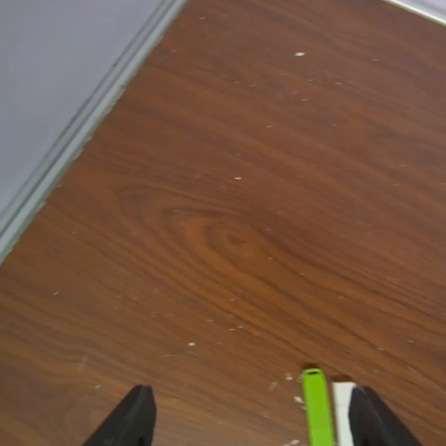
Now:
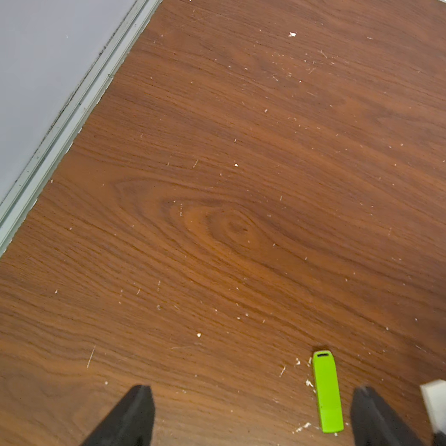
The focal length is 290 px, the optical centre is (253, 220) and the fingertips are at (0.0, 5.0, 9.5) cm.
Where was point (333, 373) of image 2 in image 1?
[323, 391]
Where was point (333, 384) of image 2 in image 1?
[323, 403]
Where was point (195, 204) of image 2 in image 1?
[195, 214]
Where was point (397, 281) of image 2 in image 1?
[392, 302]
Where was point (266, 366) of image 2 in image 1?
[256, 379]
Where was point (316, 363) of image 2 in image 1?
[306, 380]
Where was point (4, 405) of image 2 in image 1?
out of view
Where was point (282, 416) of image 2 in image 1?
[270, 431]
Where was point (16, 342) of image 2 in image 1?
[14, 341]
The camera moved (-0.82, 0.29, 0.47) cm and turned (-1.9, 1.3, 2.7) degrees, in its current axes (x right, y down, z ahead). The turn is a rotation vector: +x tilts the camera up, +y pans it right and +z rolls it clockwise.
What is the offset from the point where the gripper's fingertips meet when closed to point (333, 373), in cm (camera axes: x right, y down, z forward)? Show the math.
Same point in image 1: (323, 391)
Lens distortion: small
Corrected for the turn = (323, 391) rotated by (1.9, -1.3, -2.7) degrees = (322, 374)
Disparity in x = 322 - 333 = -11 px
Pixels from centre = 322 - 253 = 69 px
Depth = (focal length * move right - pixels from centre * move ahead) / disparity = (290 * (-0.82) - 69 * 0.47) / (-11) = (-237.8 - 32.43) / (-11) = -270.23 / (-11) = 24.6 cm
Right of the camera ~ 6.7 cm
Down from the camera ~ 12.1 cm
Offset = (right, down, depth) - fingertips = (6.7, 12.1, 24.6) - (0.0, 5.0, 9.5) = (6.7, 7.1, 15.1) cm
Is that point where the fingertips would close? no
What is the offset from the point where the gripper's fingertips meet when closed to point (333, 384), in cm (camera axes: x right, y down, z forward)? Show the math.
Same point in image 1: (323, 403)
Lens distortion: small, but non-square pixels can throw off triangulation
Depth ~ 24.2 cm
Right of the camera ~ 6.7 cm
Down from the camera ~ 12.8 cm
Offset = (right, down, depth) - fingertips = (6.7, 12.8, 24.2) - (0.0, 5.0, 9.5) = (6.7, 7.8, 14.7) cm
Is that point where the fingertips would close? no
